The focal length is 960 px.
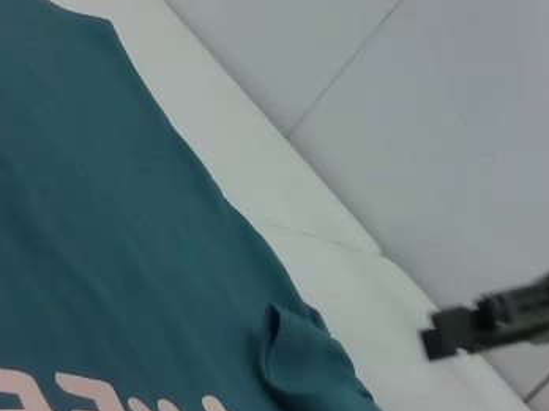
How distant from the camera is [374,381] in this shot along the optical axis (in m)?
0.656

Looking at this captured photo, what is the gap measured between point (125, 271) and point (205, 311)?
5.9cm

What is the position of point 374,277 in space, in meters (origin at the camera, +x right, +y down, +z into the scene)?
(0.090, 0.065, 0.864)

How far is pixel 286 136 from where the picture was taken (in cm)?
105.5

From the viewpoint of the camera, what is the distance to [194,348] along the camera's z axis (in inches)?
19.61

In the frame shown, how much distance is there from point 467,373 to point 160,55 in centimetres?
41.6

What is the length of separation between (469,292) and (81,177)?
1.578 ft

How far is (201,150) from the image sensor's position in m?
0.786

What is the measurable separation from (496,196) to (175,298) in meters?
0.481

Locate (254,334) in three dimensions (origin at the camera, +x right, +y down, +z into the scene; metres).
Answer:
(-0.012, 0.076, 0.567)

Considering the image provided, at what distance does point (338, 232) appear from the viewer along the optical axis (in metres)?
0.899

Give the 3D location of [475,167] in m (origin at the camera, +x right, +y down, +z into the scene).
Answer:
(0.195, -0.037, 0.938)

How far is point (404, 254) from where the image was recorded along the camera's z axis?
0.967m

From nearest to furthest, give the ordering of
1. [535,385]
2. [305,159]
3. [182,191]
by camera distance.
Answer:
[182,191], [535,385], [305,159]

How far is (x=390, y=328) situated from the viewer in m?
0.774

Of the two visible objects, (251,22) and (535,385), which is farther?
(251,22)

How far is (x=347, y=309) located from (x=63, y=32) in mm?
311

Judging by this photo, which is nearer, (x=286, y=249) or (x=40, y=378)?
(x=40, y=378)

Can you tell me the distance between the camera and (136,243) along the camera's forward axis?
549 millimetres

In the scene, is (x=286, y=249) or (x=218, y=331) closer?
(x=218, y=331)

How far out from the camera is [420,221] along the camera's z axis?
0.962 meters

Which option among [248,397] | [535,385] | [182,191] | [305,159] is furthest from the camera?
[305,159]

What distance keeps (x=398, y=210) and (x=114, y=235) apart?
0.490 metres
